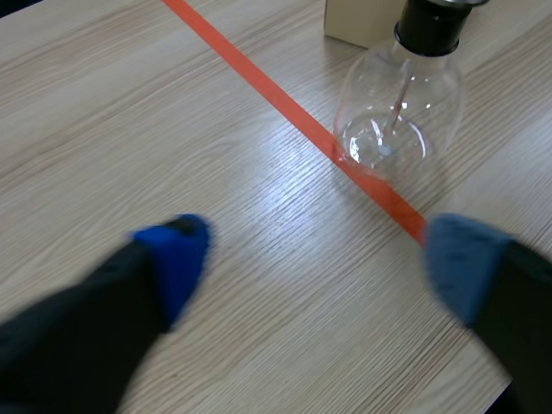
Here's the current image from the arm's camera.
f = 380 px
So how far away from us is the spot at [223, 413] in this picture in inches? Digits only.

9.5

As seen in the photo, which lies farther from the camera: the spot at [227, 347] or the spot at [192, 55]?

spot at [192, 55]

From the camera's point of view, is the spot at [540, 244] or the spot at [187, 134] farther away?

spot at [187, 134]

What is the depth separation between the spot at [180, 158] and the spot at [166, 65], the farther of the two in inches? Digits only.

2.1

what is distance between the spot at [187, 134] and the spot at [180, 158]
Measure in inches. Digits only.

1.0

